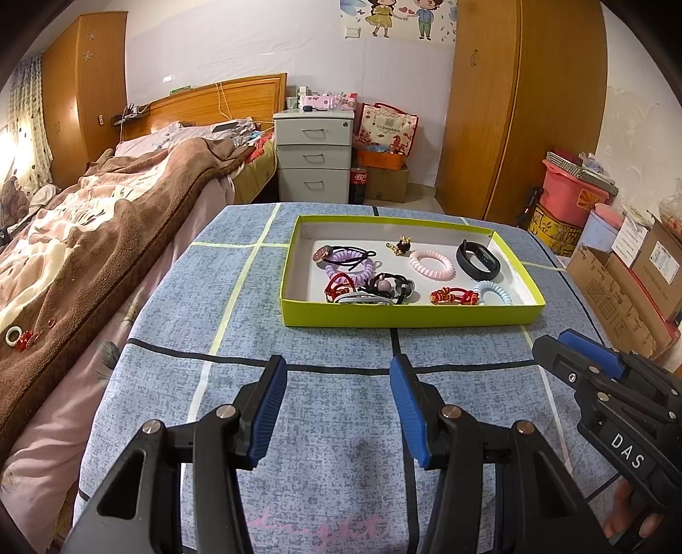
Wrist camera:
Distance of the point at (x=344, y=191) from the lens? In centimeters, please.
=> The camera is 133.3 centimeters from the point at (x=344, y=191).
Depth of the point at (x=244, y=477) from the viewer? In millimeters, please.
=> I'd estimate 133 millimeters.
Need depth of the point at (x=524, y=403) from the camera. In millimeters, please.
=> It's about 171 millimeters away.
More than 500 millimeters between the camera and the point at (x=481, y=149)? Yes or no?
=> Yes
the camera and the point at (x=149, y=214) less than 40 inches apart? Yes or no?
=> Yes
